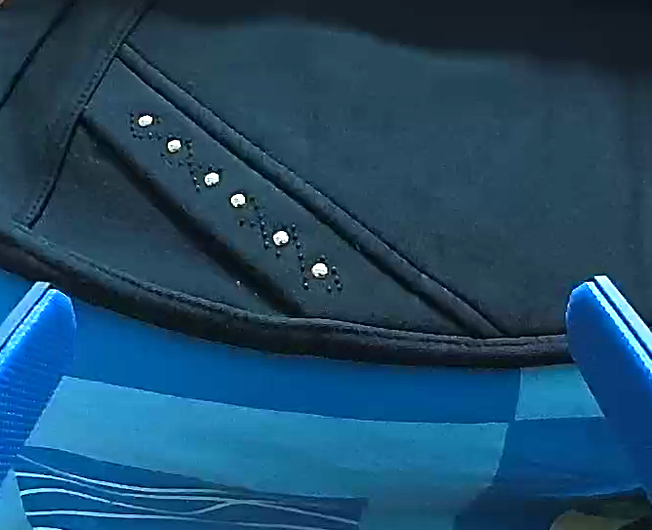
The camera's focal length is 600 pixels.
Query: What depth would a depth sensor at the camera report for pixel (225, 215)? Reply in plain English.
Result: That's 7.8 inches.
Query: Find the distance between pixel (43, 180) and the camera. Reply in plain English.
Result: Around 7.9 inches.
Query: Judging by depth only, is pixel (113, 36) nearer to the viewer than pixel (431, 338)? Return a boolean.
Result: false
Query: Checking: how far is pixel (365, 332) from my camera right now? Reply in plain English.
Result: 7.3 inches, roughly.
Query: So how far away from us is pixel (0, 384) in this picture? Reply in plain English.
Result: 3.4 inches, roughly.
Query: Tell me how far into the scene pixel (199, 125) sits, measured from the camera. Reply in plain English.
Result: The camera is 8.3 inches from pixel (199, 125).
